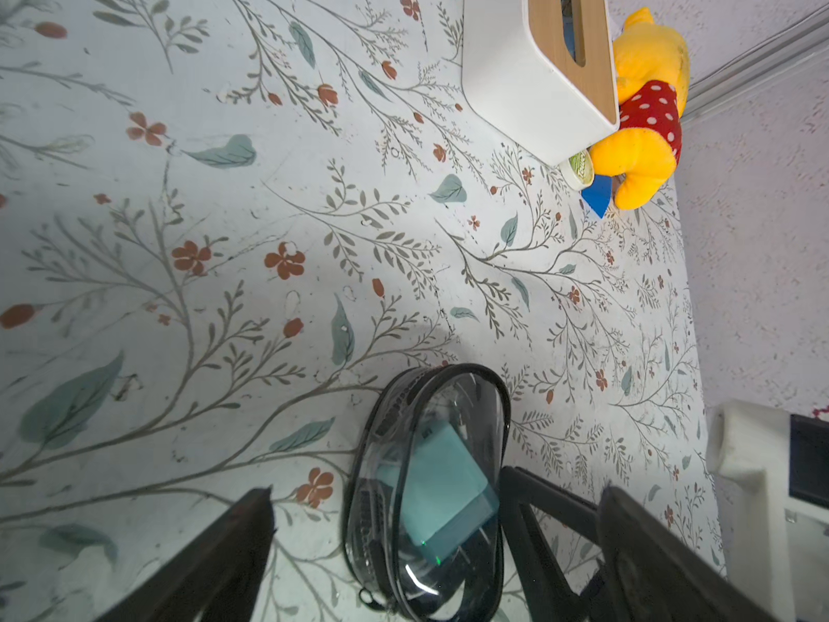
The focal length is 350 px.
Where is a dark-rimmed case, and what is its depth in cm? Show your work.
Pixel: (429, 484)
Endpoints: (348, 487), (498, 494)
Size in pixels = sqrt((498 - 348)**2 + (494 - 487)**2) = 150 px
True size ~ 6.7 cm
Depth = focal length * true size / size in pixels = 350 * 6.7 / 150 = 15.6 cm
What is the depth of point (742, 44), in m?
0.526
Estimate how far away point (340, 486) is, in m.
0.153
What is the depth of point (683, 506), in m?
0.354
